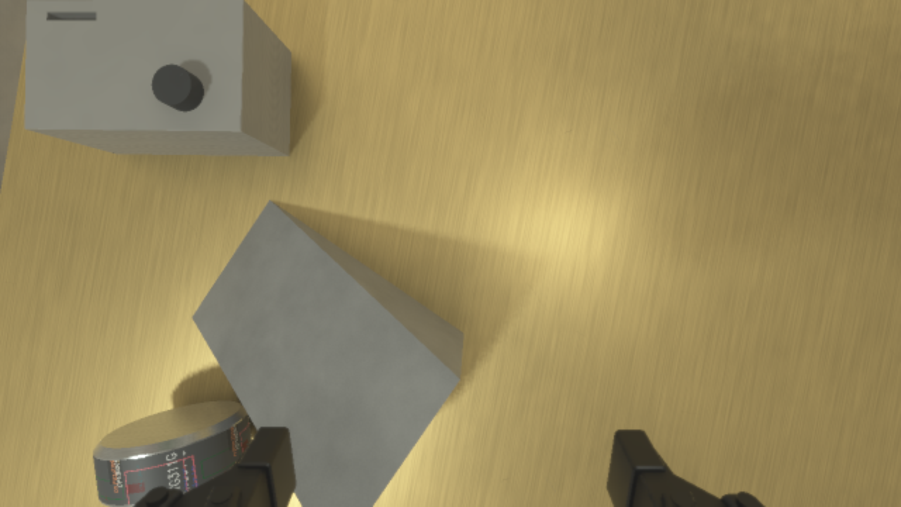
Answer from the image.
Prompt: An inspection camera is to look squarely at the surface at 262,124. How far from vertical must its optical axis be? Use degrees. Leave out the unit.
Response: 90

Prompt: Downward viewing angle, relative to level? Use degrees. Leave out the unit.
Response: 87

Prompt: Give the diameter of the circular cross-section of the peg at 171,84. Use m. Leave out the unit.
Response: 0.022

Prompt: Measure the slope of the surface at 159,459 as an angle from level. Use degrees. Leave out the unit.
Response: 22

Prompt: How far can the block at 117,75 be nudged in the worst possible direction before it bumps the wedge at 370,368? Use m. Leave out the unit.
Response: 0.032

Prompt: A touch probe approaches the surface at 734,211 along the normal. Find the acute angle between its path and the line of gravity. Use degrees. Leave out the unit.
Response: 0

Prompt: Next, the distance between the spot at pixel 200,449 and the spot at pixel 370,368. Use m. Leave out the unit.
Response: 0.120

